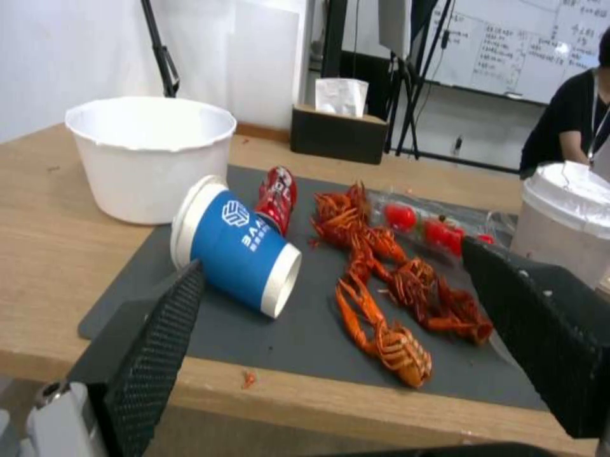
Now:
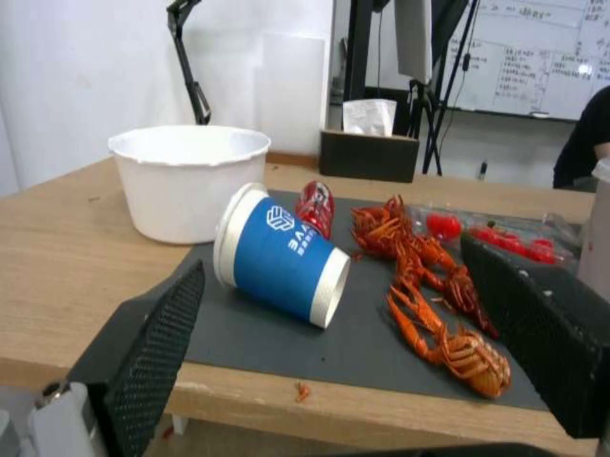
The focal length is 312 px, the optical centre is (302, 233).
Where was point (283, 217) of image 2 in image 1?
[239, 212]
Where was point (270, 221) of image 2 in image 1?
[225, 216]
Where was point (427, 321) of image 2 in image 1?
[369, 314]
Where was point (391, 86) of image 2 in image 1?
[373, 53]
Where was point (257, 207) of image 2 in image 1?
[214, 202]
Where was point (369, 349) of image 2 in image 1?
[314, 339]
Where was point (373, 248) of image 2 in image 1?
[330, 237]
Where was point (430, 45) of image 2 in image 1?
[409, 20]
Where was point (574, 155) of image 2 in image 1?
[540, 139]
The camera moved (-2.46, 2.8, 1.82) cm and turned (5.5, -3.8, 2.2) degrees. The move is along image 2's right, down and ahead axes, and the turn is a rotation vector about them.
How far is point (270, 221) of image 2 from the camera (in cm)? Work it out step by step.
In image 1: (225, 216)
Lens distortion: small
With the camera's turn undone = (225, 216) rotated by (-5.5, 3.8, -2.2) degrees = (247, 249)
Parallax in y = 249 - 221 = 28 px
Pixels from centre = 249 - 233 = 16 px
Depth = (focal length · move down - pixels from centre · move ahead) / parallax = (312 · 2.8 - 16 · 1.82) / 28 = (873.6 - 29.12) / 28 = 844.48 / 28 = 30.2 cm
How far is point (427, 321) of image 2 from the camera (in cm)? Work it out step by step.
In image 1: (369, 314)
Lens distortion: small, but non-square pixels can throw off triangulation
Depth ≈ 29.8 cm
